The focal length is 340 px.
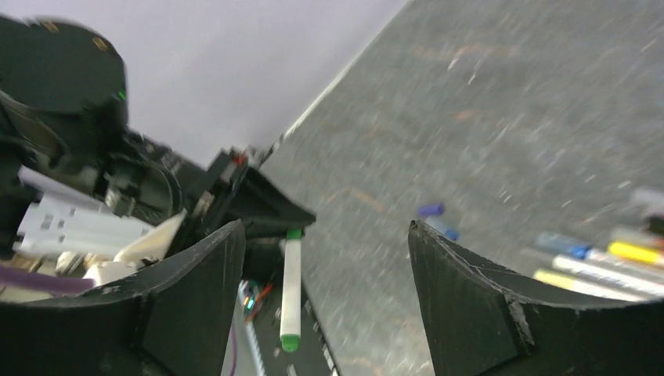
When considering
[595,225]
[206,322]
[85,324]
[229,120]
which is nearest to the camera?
[85,324]

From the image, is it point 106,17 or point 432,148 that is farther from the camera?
point 106,17

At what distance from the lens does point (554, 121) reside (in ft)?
1.234

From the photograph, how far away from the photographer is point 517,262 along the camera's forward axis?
13.68 inches

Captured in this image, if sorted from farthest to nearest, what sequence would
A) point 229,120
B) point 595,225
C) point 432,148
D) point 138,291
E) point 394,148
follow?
point 229,120 > point 394,148 > point 432,148 > point 595,225 > point 138,291

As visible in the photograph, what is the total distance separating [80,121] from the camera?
0.570ft

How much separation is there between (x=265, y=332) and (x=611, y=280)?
0.441 metres

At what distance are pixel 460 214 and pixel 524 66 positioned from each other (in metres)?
0.206

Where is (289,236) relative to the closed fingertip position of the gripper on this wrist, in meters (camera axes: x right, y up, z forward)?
(-0.033, -0.024, 0.140)

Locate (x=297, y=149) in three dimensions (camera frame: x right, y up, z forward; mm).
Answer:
(-63, 77, 655)

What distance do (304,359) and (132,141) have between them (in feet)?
1.208

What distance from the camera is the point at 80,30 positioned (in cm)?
17.6

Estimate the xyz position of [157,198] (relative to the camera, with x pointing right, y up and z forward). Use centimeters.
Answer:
(-11.9, -0.6, 23.2)

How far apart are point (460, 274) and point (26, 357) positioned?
0.289 ft

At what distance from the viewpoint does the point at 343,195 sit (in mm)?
536

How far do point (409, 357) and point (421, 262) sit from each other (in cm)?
30.5

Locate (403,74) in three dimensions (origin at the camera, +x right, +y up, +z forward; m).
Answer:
(0.120, 0.188, 0.552)

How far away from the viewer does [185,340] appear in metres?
0.087

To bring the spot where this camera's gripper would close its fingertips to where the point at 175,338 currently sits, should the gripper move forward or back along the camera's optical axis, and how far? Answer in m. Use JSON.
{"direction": "back", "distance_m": 0.068}

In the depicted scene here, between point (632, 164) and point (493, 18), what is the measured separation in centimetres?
27.9

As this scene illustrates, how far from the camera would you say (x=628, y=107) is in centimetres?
33.7

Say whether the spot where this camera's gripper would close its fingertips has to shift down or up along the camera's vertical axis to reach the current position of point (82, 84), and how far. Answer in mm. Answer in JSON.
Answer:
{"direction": "up", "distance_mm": 69}

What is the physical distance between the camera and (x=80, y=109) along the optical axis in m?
0.166

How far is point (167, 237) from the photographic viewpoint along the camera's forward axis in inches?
8.14

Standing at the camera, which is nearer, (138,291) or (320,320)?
(138,291)

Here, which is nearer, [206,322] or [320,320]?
[206,322]

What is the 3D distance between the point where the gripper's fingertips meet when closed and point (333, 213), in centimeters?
38.4
